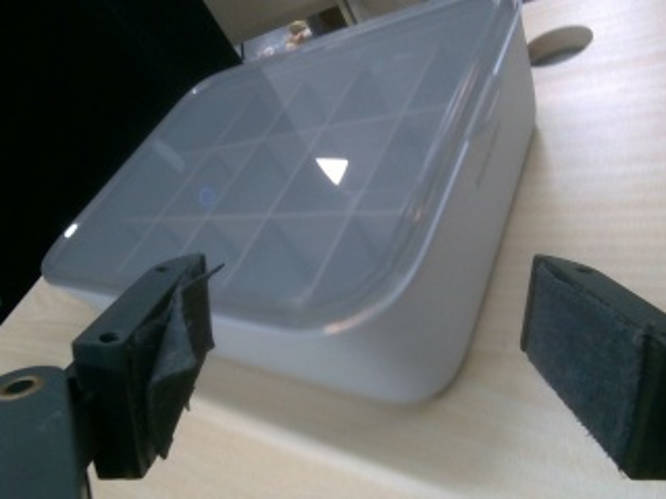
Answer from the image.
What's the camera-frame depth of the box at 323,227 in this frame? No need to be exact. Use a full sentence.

The range from the camera to the box at 323,227 is 208 mm.

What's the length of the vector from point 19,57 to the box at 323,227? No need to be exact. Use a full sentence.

Between point 19,57 and the box at 323,227, the distance is 1133 mm.

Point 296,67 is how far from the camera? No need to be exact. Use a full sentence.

In this image, the depth of point 296,67 is roughly 343 mm.

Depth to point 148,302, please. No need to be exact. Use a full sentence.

Measured from the camera, point 148,302 is 78 mm away.

